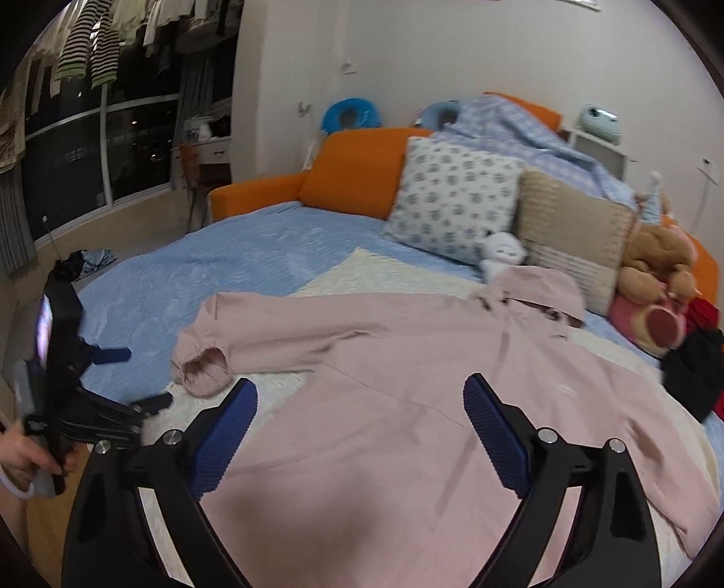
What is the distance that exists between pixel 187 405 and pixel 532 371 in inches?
22.42

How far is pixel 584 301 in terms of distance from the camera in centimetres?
64.8

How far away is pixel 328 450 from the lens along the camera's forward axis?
0.990 feet

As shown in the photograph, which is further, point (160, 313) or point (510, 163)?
point (510, 163)

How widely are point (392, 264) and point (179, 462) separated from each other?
28.78 inches

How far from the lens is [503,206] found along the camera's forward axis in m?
0.733

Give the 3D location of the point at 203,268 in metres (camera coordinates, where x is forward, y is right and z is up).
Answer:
(0.678, -0.431, 0.089)

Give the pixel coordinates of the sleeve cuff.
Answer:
(204, 362)

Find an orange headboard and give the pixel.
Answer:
(358, 168)

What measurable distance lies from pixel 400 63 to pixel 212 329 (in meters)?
1.481

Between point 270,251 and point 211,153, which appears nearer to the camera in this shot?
point 270,251

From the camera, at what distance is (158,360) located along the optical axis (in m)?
0.405

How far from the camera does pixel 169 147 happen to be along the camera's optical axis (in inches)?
73.24

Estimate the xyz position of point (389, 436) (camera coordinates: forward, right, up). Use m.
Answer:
(0.315, 0.037, -0.169)

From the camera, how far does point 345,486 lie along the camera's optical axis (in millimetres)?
257

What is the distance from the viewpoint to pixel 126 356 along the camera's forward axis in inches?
10.22

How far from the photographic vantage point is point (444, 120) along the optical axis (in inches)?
40.13

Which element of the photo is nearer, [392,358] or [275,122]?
[392,358]

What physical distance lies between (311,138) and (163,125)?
168.3cm
